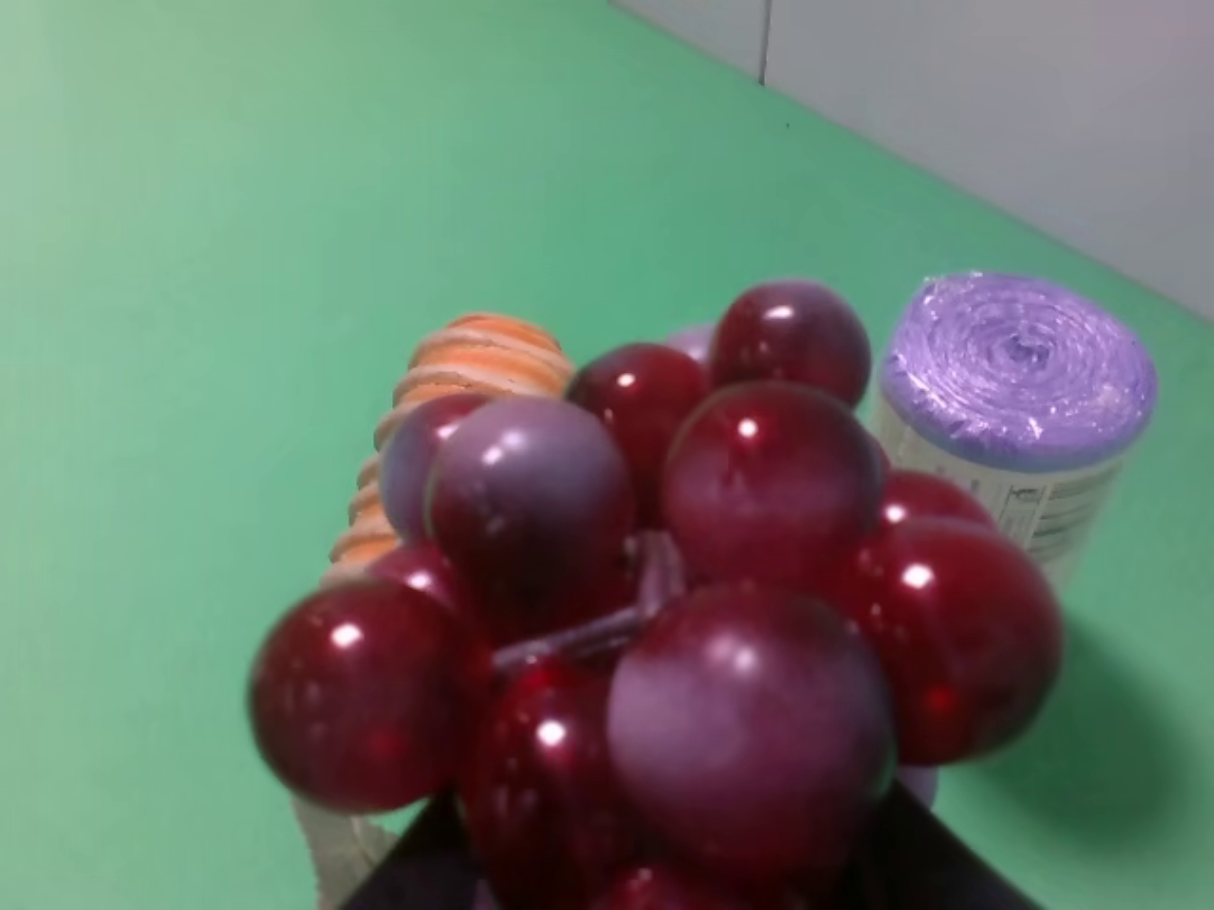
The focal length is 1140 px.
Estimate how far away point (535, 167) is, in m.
0.528
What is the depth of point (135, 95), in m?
0.568
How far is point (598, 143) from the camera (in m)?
0.542
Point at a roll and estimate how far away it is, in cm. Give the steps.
Pixel: (1017, 397)
Edges: (890, 347), (1119, 466)
Span in pixels = √((1119 - 890)² + (466 - 347)²) = 258 px
Physical span ≈ 5.8 cm
Distance from the camera = focal length · physical span / span in pixels = 1140 · 5.8 / 258 = 25.6 cm
